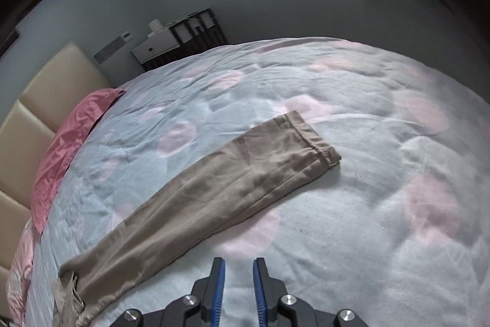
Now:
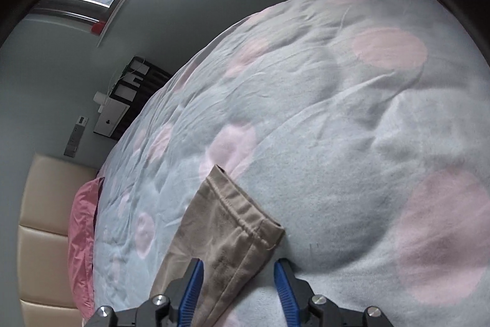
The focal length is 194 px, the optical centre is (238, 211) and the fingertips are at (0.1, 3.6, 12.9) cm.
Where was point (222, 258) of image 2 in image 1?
[288, 161]
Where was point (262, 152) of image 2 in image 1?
[334, 119]
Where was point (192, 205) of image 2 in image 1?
[263, 125]
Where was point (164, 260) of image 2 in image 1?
[205, 158]
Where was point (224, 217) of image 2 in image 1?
[295, 140]
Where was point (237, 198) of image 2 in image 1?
[309, 133]
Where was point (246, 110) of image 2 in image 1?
[326, 93]
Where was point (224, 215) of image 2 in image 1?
[296, 139]
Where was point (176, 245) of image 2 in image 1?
[229, 148]
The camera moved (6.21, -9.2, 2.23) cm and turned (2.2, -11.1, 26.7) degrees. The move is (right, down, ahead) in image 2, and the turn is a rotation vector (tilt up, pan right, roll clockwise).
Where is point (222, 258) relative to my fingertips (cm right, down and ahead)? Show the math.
In image 1: (288, 161)
Lens distortion: small
With the camera's turn undone = (288, 161) rotated by (-2.2, 11.1, -26.7) degrees = (300, 139)
Disparity in y = 139 − 258 = -119 px
Pixels from centre = 139 − 211 = -72 px
Depth = (focal length × move down − pixels from centre × move ahead) / disparity = (194 × (-9.2) − (-72) × 2.23) / (-119) = (-1784.8 − (-160.56)) / (-119) = -1624.24 / (-119) = 13.6 cm
Right of the camera = (x − centre x) × depth / focal length = (222 − 238) × 13.6 / 194 = -1.1 cm
Down from the camera = (y − centre y) × depth / focal length = (258 − 211) × 13.6 / 194 = 3.3 cm
Offset = (right, down, depth) − fingertips = (-1.1, 3.3, 13.6) − (0.1, 3.6, 12.9) = (-1.2, -0.3, 0.7) cm
Between the fingers? maybe
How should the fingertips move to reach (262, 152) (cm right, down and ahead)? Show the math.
In image 1: (334, 119)
Lens distortion: too large to triangulate
Depth by eye ≈ 13.9 cm
Right of the camera ≈ 1.8 cm
Down from the camera ≈ -4.4 cm
Offset = (right, down, depth) − fingertips = (1.8, -4.4, 13.9) − (0.1, 3.6, 12.9) = (1.7, -8.0, 1.0) cm
Between the fingers? no
